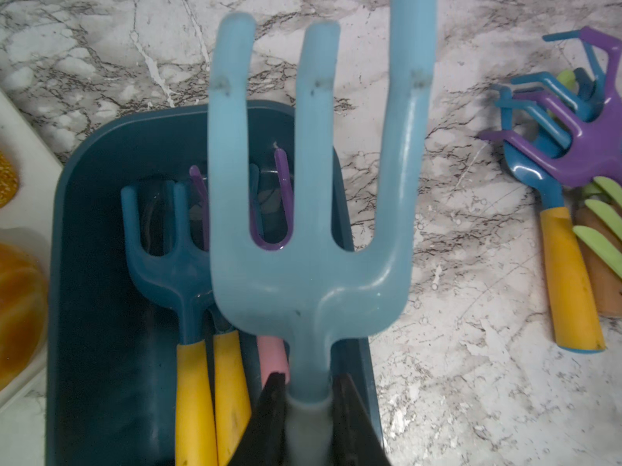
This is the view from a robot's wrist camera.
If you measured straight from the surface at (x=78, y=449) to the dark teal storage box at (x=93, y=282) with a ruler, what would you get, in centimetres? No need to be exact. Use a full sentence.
The segment joining the surface at (x=78, y=449) and the dark teal storage box at (x=93, y=282) has a length of 8 cm.
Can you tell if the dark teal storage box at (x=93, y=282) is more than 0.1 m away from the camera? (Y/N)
Y.
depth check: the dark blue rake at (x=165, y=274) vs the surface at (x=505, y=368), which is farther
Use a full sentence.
Comparing the dark blue rake at (x=165, y=274) with the surface at (x=505, y=368), the object at greater depth is the surface at (x=505, y=368).
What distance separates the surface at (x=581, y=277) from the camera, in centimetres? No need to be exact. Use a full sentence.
The range from the camera to the surface at (x=581, y=277) is 19 cm.
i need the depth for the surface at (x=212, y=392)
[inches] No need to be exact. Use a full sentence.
The distance from the camera to the surface at (x=212, y=392) is 7 in.
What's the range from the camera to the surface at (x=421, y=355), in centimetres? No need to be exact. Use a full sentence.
The camera sees the surface at (x=421, y=355) at a depth of 20 cm.
